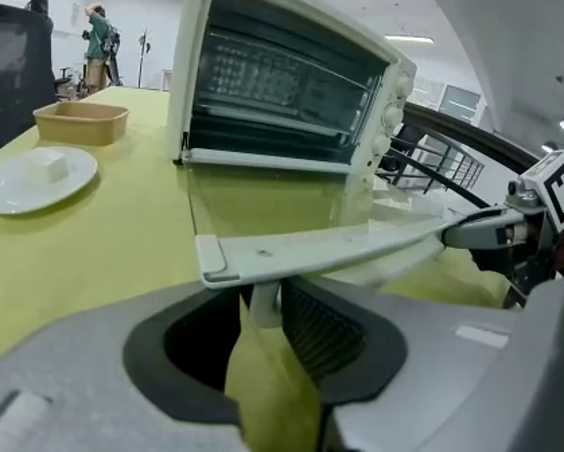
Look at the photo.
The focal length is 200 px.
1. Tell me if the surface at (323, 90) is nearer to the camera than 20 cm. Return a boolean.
False
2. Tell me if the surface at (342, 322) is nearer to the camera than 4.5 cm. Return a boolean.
False
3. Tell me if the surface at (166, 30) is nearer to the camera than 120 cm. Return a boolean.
False
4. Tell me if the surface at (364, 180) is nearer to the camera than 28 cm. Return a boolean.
False
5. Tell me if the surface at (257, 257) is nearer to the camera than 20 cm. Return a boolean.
True
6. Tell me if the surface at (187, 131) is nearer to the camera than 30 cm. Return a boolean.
True
